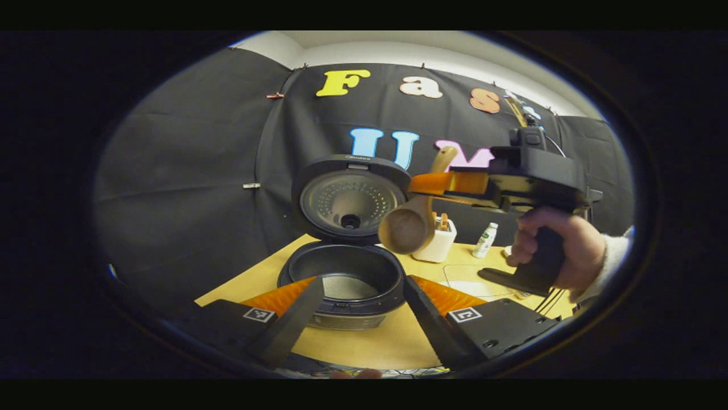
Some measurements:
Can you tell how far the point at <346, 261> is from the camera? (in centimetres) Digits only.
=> 43.9
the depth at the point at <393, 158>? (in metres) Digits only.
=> 0.847
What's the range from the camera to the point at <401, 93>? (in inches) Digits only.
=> 28.6
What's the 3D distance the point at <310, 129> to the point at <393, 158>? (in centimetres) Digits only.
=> 47.4
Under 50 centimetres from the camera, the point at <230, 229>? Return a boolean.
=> false
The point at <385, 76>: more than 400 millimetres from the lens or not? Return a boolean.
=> true
